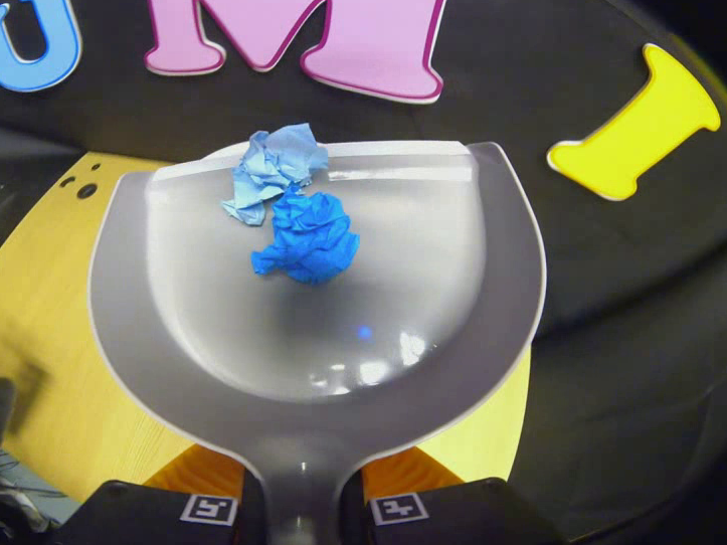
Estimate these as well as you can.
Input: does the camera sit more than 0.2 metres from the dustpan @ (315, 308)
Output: No
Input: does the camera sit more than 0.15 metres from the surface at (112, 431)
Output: Yes
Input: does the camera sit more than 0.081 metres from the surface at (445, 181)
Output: Yes
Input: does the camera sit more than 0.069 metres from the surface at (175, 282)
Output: Yes
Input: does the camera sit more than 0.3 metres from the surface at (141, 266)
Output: No
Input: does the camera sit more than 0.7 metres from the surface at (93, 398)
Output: No
